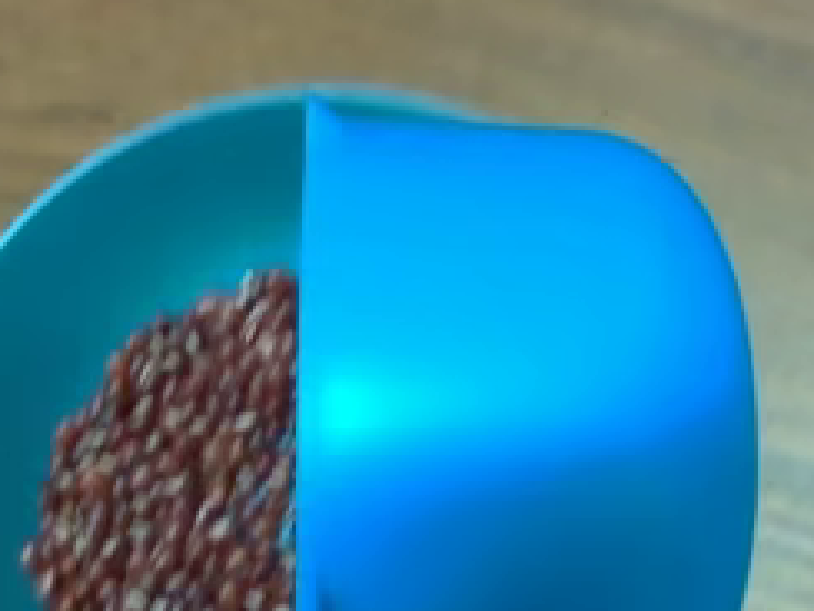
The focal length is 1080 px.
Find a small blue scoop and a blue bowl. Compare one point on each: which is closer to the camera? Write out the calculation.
Small blue scoop: at (523, 330), depth ≈ 10.2 cm
Blue bowl: at (167, 214), depth ≈ 24.6 cm
Compare the depths: 10.2 < 24.6
Closer to the camera: small blue scoop
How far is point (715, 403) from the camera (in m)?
0.104
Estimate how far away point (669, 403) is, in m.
0.102
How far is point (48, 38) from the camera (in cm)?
36.0
